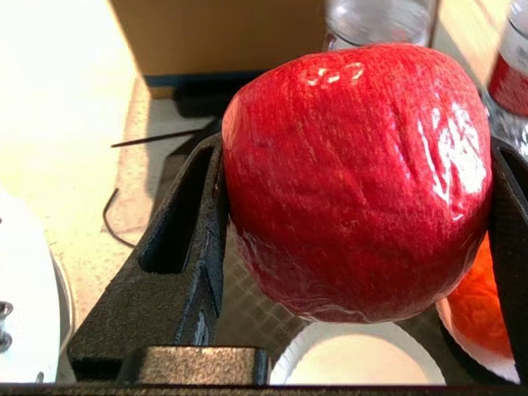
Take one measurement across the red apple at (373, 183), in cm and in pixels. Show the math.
Actual size ≈ 5.9 cm
Edges: (230, 204), (492, 167)
Size in the image = √((492 - 230)² + (204 - 167)²) = 265 px
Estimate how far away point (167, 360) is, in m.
0.058
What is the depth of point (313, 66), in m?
0.093
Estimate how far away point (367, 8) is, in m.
0.253
